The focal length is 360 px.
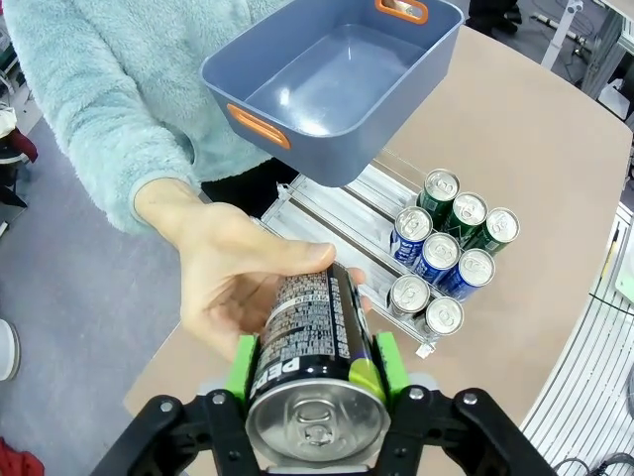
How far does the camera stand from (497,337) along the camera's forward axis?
21.26 inches

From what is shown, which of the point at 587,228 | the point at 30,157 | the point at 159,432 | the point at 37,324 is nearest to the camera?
the point at 159,432

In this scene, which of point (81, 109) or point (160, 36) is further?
point (160, 36)

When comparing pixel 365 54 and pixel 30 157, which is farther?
pixel 30 157

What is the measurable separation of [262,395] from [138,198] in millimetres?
238

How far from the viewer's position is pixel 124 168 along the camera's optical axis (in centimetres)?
28.3

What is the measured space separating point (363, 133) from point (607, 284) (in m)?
0.774

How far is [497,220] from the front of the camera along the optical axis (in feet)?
1.500

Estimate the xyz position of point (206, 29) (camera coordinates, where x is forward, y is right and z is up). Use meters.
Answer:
(0.398, -0.149, 0.279)

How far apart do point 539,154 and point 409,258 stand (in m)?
0.396

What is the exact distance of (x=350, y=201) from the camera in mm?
641

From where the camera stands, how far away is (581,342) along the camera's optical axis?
0.628 m

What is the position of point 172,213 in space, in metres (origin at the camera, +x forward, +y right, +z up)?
(0.244, -0.106, 0.020)

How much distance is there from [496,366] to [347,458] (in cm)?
52.6

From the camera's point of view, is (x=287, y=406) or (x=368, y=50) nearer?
(x=287, y=406)

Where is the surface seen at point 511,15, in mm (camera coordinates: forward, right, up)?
(1836, 1314, 1539)

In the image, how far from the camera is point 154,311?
1547 millimetres

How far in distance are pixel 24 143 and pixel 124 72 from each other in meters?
2.252

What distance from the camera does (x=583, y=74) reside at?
1.707 meters

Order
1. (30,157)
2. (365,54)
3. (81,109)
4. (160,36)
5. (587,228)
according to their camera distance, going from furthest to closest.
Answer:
(30,157), (587,228), (365,54), (160,36), (81,109)

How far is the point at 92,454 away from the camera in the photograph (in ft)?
4.327

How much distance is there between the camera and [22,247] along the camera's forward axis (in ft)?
5.850

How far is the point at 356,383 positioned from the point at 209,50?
46.4 centimetres
